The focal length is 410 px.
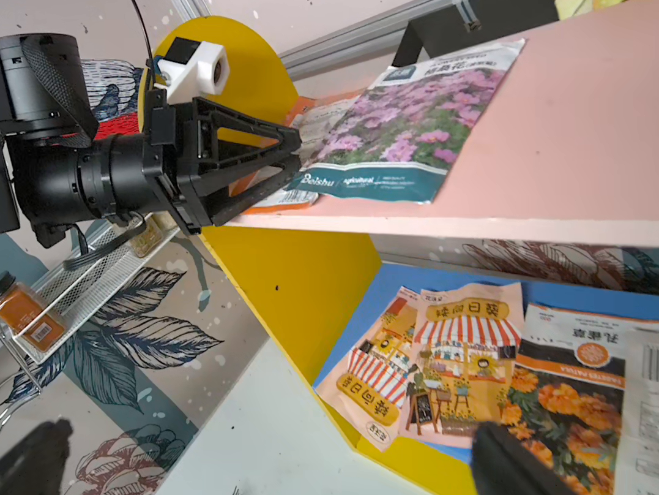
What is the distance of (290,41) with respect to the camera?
65.8 centimetres

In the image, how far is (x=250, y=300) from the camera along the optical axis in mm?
447

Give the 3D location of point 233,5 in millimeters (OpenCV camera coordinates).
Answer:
(-165, -388, 658)

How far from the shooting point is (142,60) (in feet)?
2.151

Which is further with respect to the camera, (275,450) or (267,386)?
(267,386)

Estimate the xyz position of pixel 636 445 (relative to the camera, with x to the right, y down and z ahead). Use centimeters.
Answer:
(21.9, 13.2, 35.8)

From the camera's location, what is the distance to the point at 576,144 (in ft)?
0.701

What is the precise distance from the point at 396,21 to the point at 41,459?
520 mm

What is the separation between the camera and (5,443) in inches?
22.85

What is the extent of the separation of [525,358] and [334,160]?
27.4cm

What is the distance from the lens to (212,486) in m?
0.662

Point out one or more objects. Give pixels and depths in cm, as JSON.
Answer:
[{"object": "seed bag", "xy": [405, 129], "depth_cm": 28.6}]

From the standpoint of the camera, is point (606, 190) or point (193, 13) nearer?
point (606, 190)

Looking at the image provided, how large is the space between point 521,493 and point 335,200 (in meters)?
0.203

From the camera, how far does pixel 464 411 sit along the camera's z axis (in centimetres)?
42.9

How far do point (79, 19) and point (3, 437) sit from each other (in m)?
0.613

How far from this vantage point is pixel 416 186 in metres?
0.243

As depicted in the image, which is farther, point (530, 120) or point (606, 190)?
point (530, 120)
